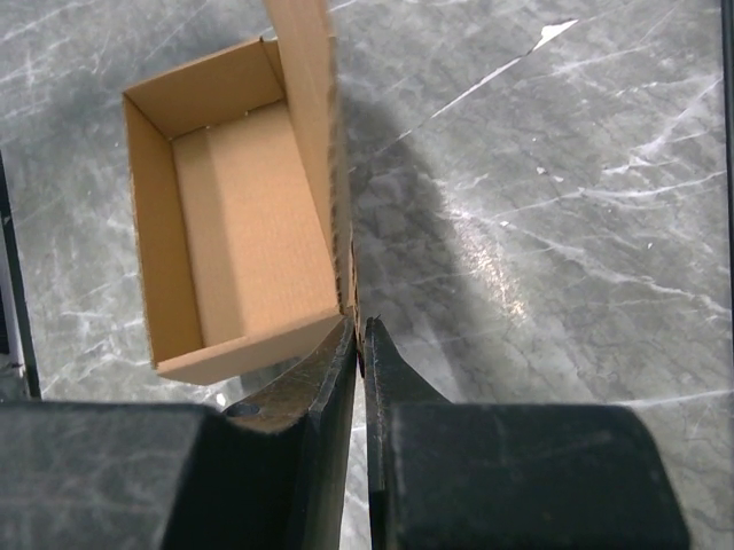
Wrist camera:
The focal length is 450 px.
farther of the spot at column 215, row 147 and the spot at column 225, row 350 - the spot at column 215, row 147
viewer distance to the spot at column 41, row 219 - 36.8 cm
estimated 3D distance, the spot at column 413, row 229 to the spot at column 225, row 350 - 12.1 cm
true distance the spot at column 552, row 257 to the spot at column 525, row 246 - 1.4 cm
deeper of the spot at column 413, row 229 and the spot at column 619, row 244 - the spot at column 413, row 229
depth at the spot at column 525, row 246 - 23.6 cm
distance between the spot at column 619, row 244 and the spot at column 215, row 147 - 25.8 cm
